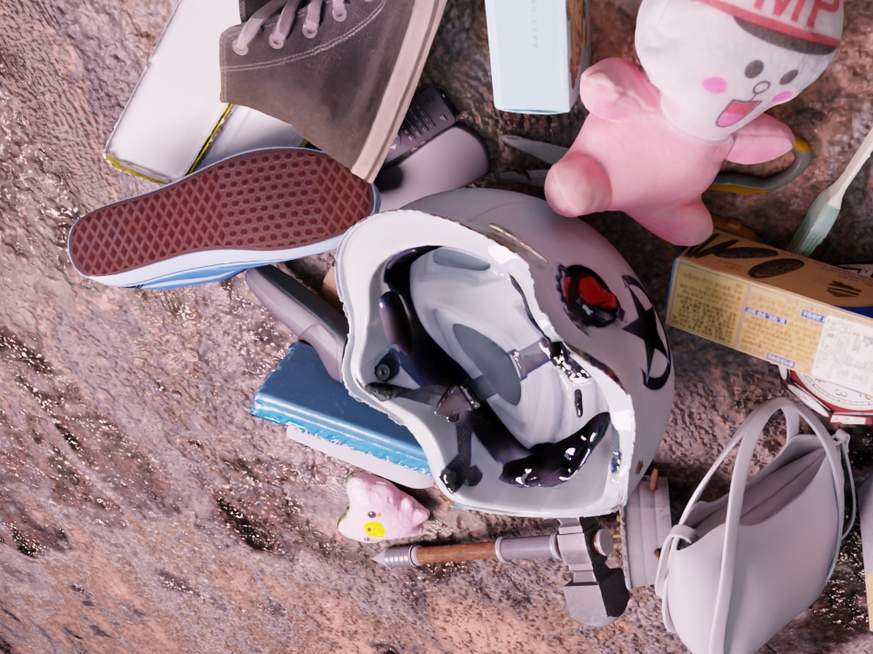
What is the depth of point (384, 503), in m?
0.85
